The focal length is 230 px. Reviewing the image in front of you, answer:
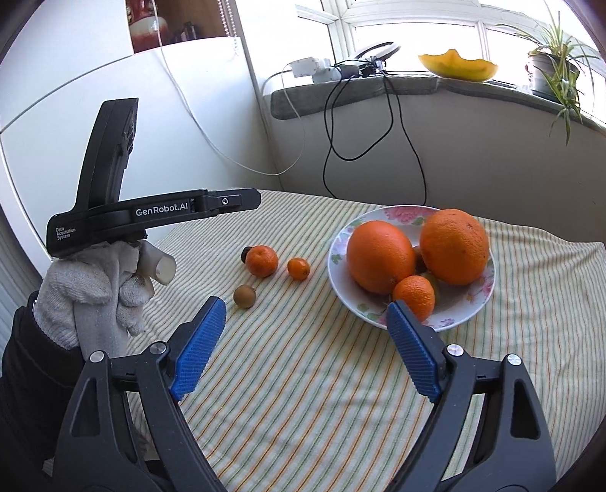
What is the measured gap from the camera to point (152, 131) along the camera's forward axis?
0.35m

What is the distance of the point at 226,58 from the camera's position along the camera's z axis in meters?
0.42

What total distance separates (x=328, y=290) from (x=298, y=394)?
11.8 centimetres

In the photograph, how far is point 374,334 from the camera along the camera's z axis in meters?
0.20

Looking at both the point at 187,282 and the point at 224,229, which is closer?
the point at 187,282

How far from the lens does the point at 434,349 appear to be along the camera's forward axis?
0.07 m

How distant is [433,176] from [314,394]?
0.48m

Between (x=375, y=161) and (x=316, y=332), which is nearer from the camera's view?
(x=316, y=332)

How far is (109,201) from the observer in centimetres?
11.8

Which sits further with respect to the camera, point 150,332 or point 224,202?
point 150,332

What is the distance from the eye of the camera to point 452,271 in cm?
16.9

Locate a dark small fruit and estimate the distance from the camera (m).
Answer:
(246, 252), 0.300 m

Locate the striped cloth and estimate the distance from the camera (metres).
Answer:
[322, 398], 0.157 metres

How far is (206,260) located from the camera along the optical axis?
1.098 feet

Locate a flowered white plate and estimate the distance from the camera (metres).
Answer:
(480, 301), 0.155 metres

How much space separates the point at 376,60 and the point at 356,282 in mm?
685

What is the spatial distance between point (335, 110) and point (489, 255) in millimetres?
438

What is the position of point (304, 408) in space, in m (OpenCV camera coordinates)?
(0.001, 0.129, 0.153)

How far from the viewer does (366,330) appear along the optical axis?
0.660 ft

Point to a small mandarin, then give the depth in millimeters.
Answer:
[414,297], 155 millimeters

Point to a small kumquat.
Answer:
(298,268)

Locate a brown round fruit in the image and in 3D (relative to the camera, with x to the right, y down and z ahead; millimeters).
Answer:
[244,296], at (-62, 54, 243)

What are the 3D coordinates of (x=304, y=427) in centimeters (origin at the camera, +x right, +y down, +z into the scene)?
(0.1, 14.0, 14.0)
